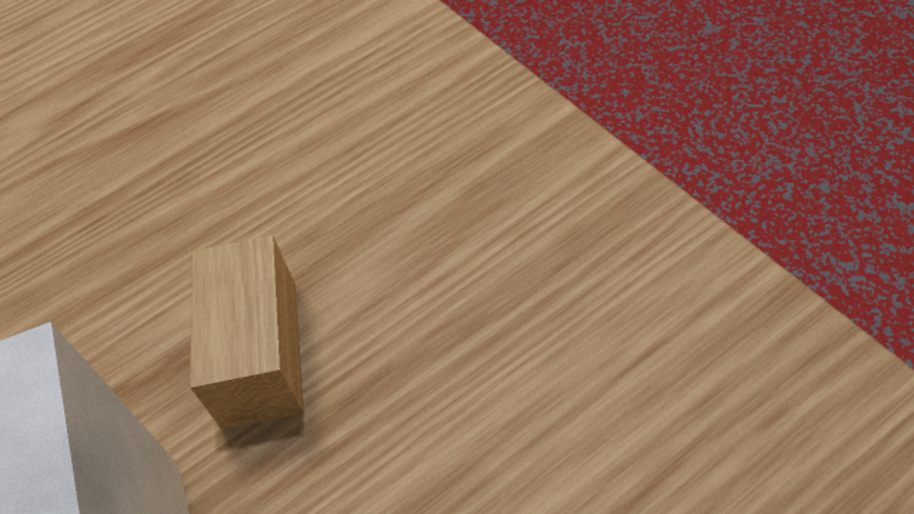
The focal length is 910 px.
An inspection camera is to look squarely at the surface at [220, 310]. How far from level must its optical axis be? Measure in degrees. 90 degrees.
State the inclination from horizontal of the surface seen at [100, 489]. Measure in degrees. 90 degrees.
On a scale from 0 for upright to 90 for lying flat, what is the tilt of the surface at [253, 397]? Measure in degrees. 0 degrees.
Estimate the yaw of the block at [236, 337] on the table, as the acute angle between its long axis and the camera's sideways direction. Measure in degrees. 81 degrees.
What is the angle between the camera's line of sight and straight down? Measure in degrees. 37 degrees.
